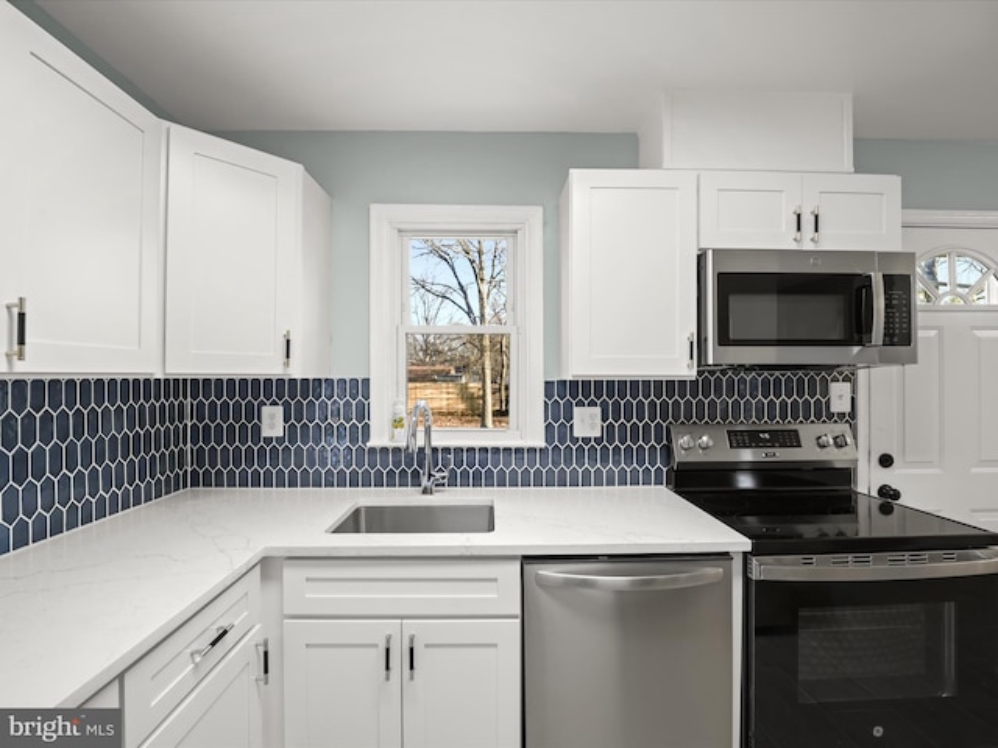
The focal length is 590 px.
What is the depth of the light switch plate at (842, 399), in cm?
246.5
